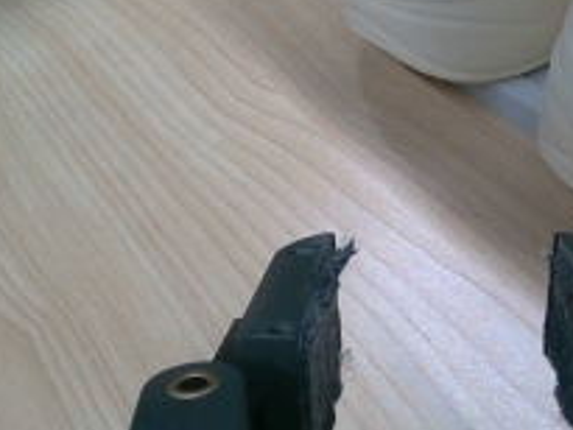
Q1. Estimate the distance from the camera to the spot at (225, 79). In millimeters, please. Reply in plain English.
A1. Maybe 260 mm.

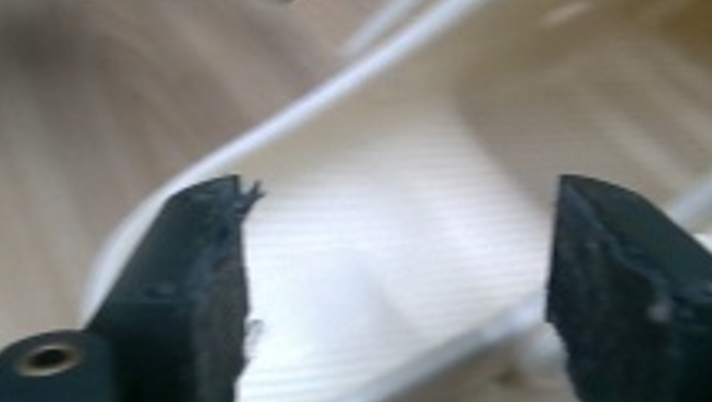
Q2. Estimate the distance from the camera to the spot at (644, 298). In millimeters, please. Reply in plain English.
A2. Maybe 77 mm.

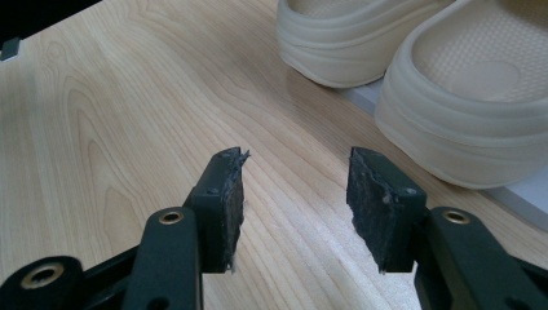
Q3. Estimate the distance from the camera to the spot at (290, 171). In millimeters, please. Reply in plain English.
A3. Maybe 184 mm.

